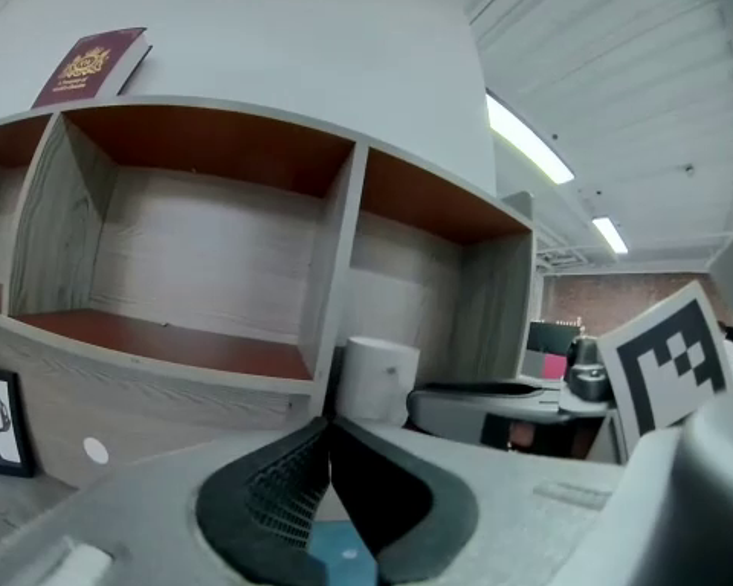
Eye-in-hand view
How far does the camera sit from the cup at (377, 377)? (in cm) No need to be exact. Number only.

22

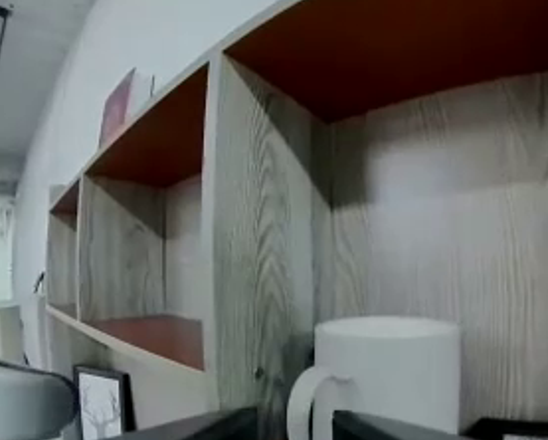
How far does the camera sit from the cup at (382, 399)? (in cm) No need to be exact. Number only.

11

